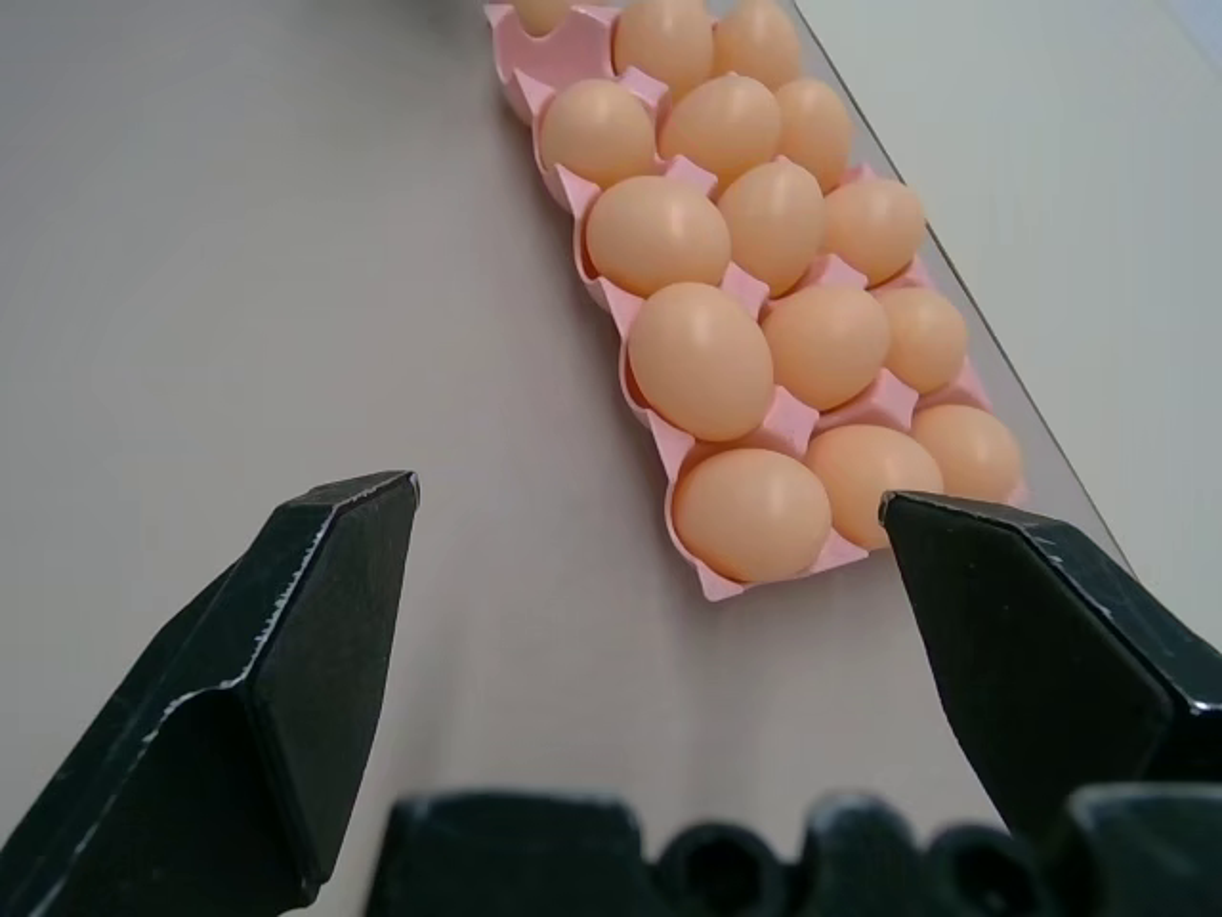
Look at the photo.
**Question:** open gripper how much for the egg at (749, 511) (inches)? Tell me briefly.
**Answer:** Approximately 1.7 inches.

